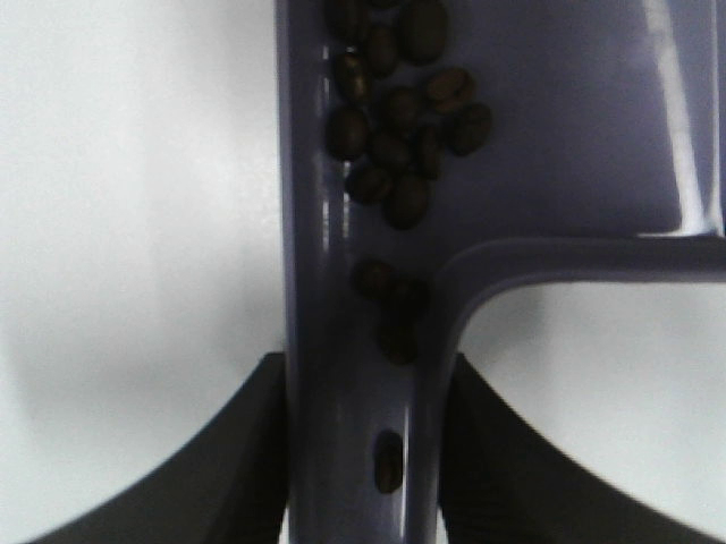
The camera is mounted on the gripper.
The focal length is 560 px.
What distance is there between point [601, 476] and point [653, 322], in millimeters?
40 mm.
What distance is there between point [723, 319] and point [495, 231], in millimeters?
52 mm.
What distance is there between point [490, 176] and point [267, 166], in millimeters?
51 mm.
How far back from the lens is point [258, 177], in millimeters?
119 mm.
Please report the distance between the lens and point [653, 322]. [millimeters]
126 mm.
